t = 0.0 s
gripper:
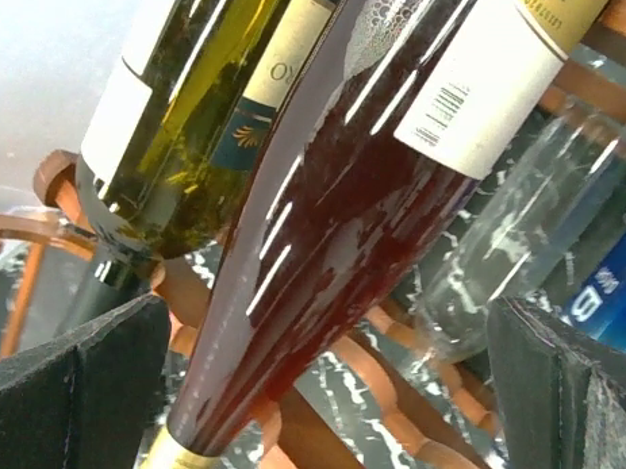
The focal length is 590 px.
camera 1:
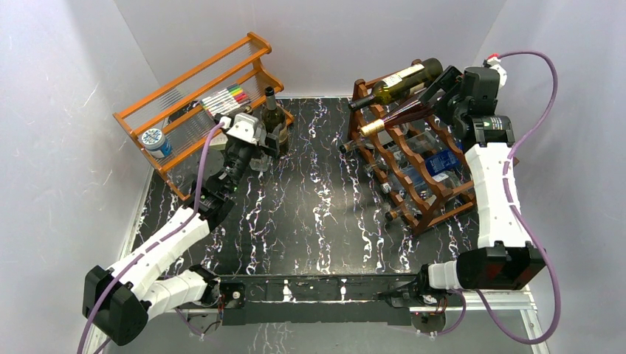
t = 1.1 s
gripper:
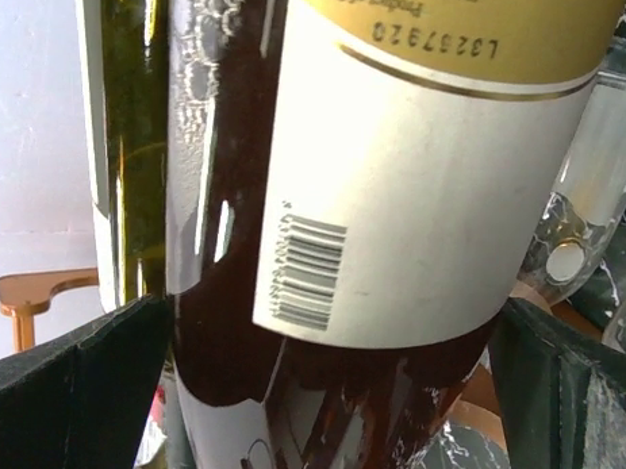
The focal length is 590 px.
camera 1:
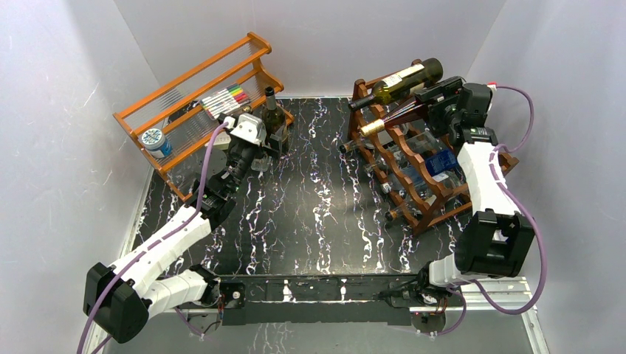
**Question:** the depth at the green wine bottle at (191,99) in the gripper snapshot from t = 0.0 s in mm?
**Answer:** About 237 mm.

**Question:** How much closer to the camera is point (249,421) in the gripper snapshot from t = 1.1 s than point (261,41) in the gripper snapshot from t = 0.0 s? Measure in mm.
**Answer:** 106 mm.

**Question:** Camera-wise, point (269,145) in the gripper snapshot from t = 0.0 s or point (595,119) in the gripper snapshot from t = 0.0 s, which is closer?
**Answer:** Point (269,145) in the gripper snapshot from t = 0.0 s.

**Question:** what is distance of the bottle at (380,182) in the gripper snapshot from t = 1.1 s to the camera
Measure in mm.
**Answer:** About 81 mm.

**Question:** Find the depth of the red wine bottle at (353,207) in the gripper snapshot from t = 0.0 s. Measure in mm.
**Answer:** About 187 mm.

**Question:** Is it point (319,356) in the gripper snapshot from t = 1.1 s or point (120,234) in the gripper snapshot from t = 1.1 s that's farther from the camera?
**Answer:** Point (120,234) in the gripper snapshot from t = 1.1 s.

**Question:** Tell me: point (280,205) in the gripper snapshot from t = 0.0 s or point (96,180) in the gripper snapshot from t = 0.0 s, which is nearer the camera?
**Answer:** Point (280,205) in the gripper snapshot from t = 0.0 s.

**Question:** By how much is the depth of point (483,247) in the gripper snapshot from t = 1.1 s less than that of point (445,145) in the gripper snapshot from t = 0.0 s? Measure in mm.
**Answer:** 85 mm.

